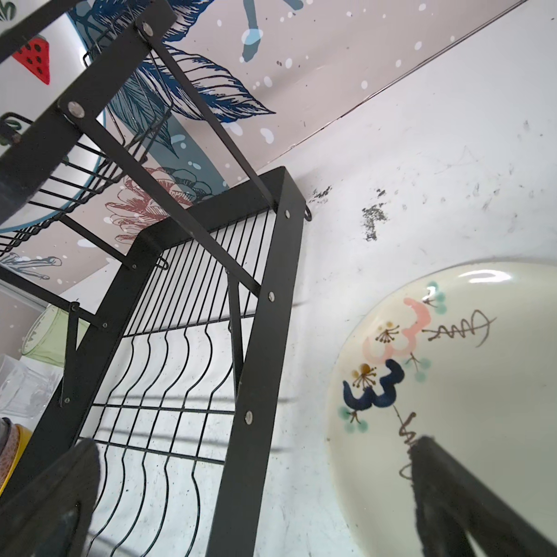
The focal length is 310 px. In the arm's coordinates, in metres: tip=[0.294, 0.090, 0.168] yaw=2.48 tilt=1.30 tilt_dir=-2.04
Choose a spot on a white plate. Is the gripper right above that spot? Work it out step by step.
White plate: pixel (535, 385)
Where the gripper would land: (397, 520)
Offset right in the picture ≈ 0.095 m
Offset up in the picture ≈ 0.050 m
Picture right, in the arm's axes = (cos(yaw), sin(yaw)) = (cos(2.48), sin(2.48)) = (-0.789, 0.614)
Picture up, in the arm's axes = (-sin(yaw), cos(yaw)) = (-0.614, -0.789)
Move = offset right * picture right + offset up * picture up = 0.095 * (-0.789, 0.614) + 0.050 * (-0.614, -0.789) = (-0.106, 0.019) m
Goal = tip + move = (0.294, 0.090) + (-0.106, 0.019) = (0.188, 0.109) m
Distance to move = sqrt((-0.106)^2 + 0.019^2) = 0.108 m
Lined up (within 0.02 m)? 0.108 >= 0.02, so no
